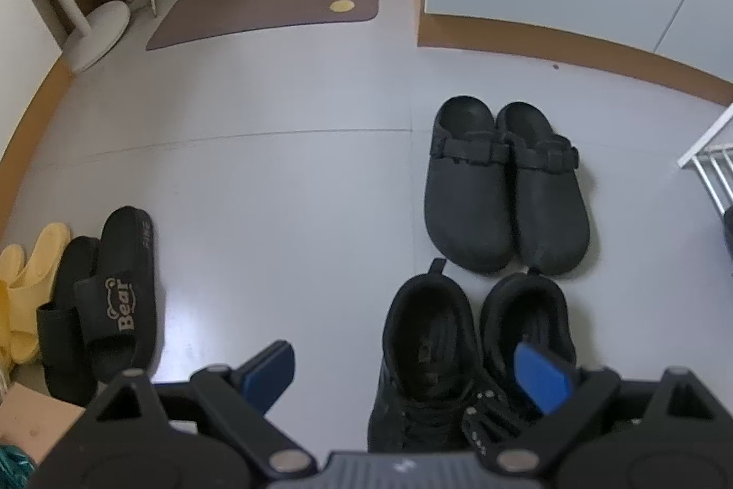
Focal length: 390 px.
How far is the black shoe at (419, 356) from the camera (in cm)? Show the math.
Real size ≈ 9.5 cm
Edge pixels: (383, 352), (475, 364)
Size in the image = sqrt((475 - 383)^2 + (364 - 352)^2) = 93 px
Depth = focal length * real size / size in the image = 390 * 9.5 / 93 = 39.8 cm
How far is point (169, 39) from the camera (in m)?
0.724
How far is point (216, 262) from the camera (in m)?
0.514
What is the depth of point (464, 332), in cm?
40.2
